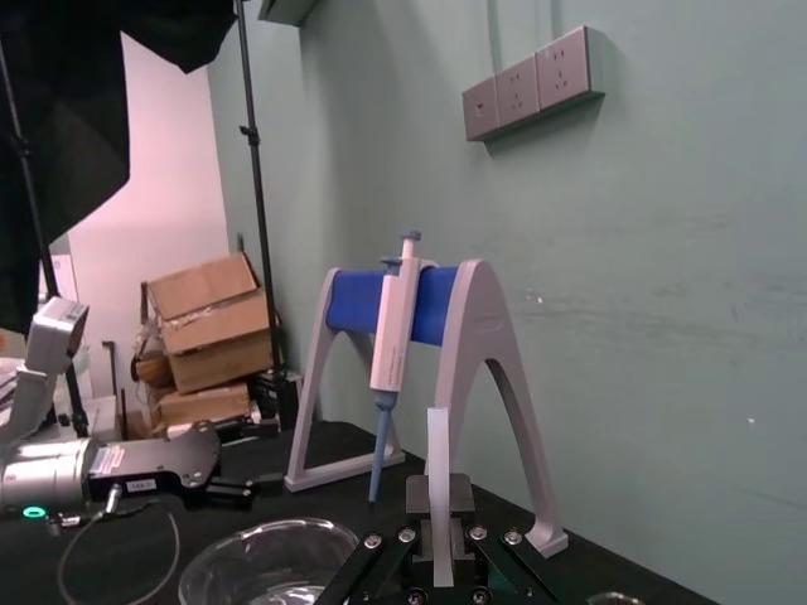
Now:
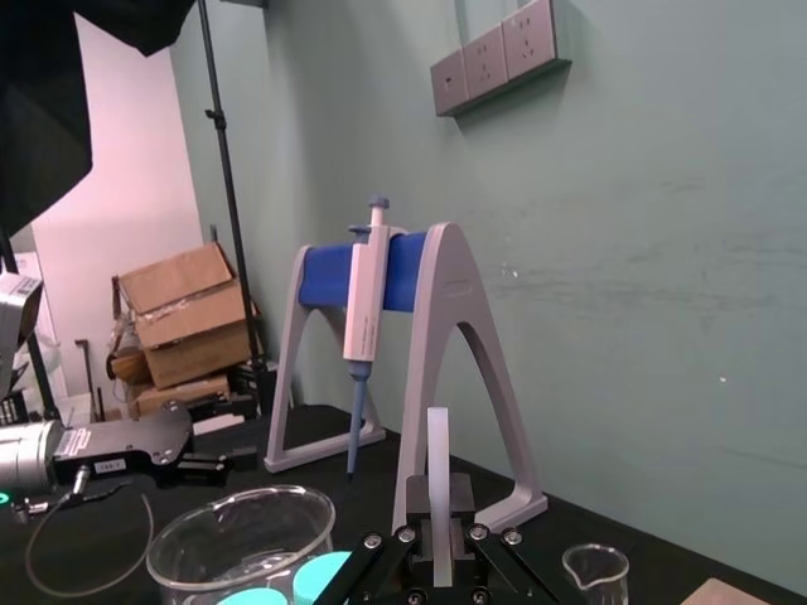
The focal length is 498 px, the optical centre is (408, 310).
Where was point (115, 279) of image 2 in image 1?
[144, 284]
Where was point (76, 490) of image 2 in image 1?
[109, 509]
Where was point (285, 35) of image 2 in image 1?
[320, 54]
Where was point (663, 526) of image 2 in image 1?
[685, 565]
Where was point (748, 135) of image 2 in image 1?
[784, 175]
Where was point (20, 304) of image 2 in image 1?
[69, 329]
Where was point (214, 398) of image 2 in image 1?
[242, 421]
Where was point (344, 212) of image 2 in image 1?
[372, 230]
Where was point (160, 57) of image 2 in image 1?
[198, 71]
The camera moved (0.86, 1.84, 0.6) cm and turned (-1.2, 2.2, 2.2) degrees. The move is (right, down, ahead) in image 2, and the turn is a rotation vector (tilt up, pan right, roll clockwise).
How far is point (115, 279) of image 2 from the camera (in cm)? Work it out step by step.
Match in image 1: (144, 284)
Lens distortion: small
Corrected for the turn = (144, 284) rotated by (1.2, -2.2, -2.2) degrees = (118, 284)
Disparity in y = 284 − 279 = 5 px, too small to triangulate
Depth by eye ≈ 171.7 cm
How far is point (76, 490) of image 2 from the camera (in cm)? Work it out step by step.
Match in image 1: (109, 509)
Lens distortion: small
Corrected for the turn = (109, 509) rotated by (1.2, -2.2, -2.2) degrees = (93, 513)
Disparity in y = 513 − 490 = 23 px
Pixels from centre = 513 − 310 = 203 px
Depth = (focal length × move down − pixels from centre × move ahead) / disparity = (498 × 1.84 − 203 × 0.6) / 23 = (916.32 − 121.8) / 23 = 794.52 / 23 = 34.5 cm
